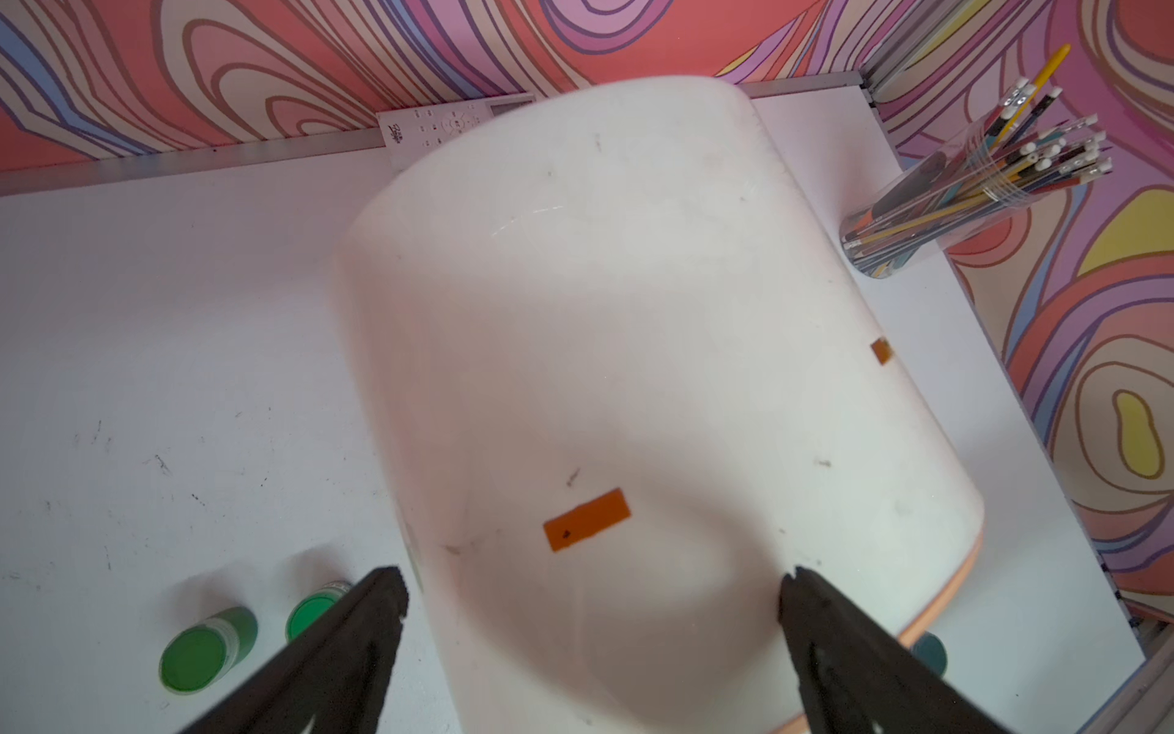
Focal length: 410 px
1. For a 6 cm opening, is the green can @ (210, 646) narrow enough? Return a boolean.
true
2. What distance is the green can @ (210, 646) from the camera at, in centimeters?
23.8 cm
